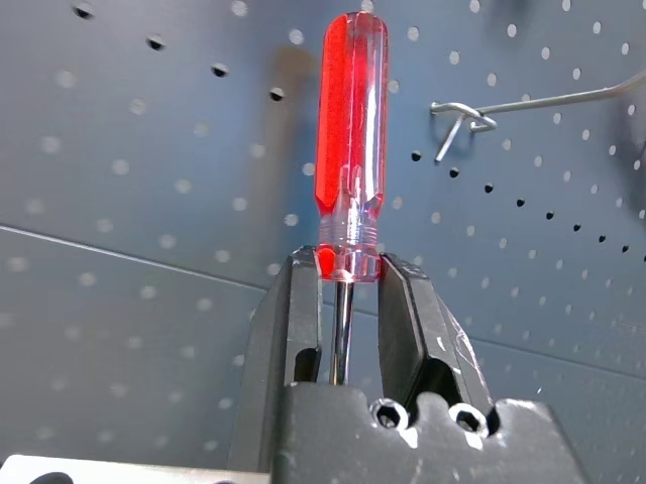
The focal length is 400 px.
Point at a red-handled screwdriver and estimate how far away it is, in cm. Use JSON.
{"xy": [350, 141], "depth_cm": 14.5}
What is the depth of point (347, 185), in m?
0.18
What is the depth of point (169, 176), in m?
0.17
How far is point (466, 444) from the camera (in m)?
0.08
